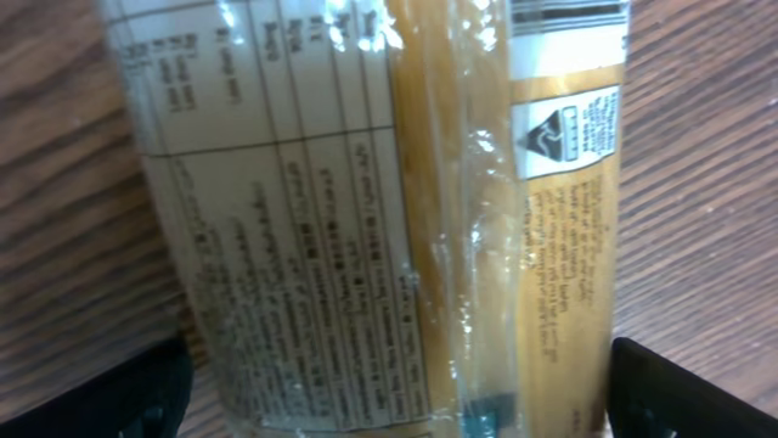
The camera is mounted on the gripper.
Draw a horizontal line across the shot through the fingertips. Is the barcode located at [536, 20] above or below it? Above.
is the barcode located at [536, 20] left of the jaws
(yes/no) No.
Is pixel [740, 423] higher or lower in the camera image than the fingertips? Lower.
